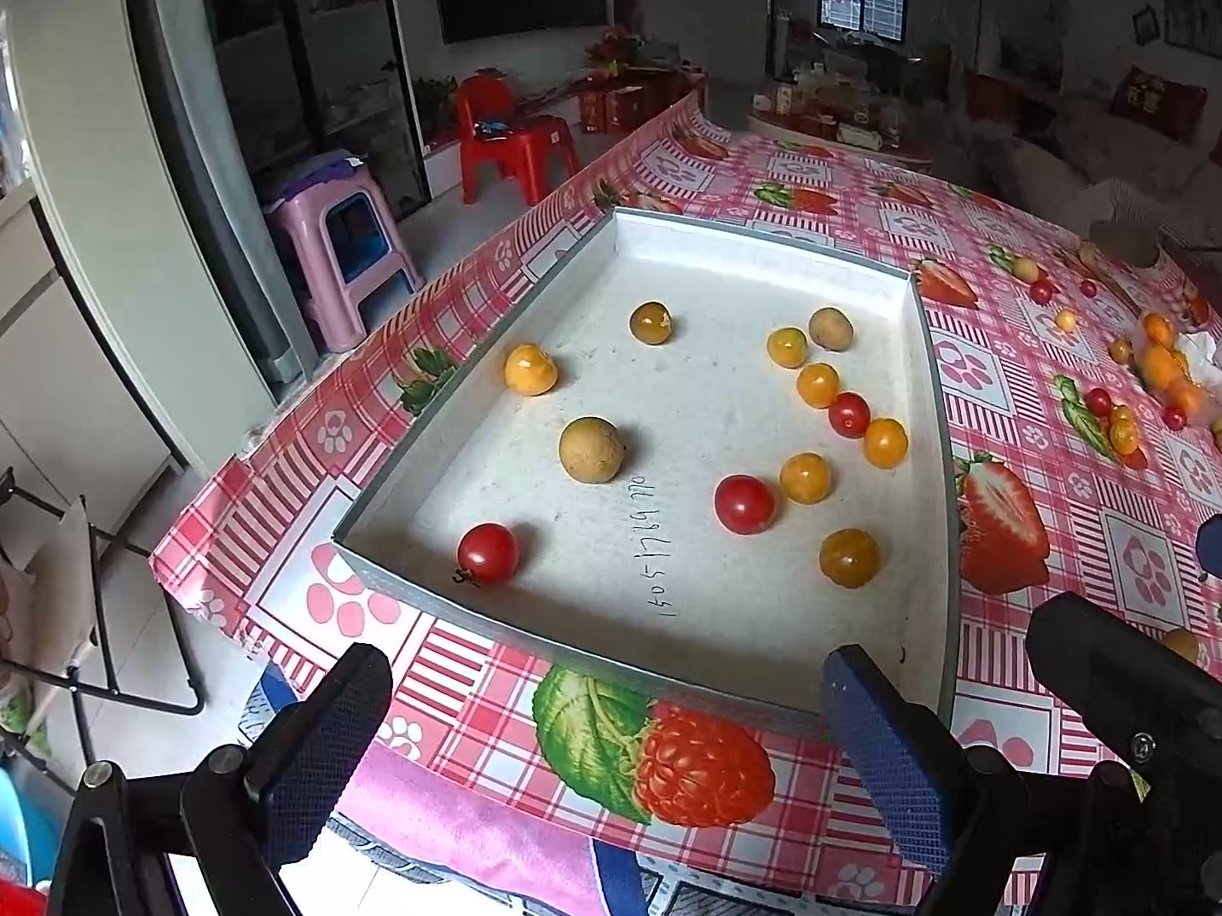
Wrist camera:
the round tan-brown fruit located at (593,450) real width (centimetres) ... 2.6
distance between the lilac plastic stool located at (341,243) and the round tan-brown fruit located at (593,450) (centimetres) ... 144.5
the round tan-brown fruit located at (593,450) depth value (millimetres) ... 198
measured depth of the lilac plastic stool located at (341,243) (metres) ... 1.226
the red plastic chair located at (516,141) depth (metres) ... 1.612
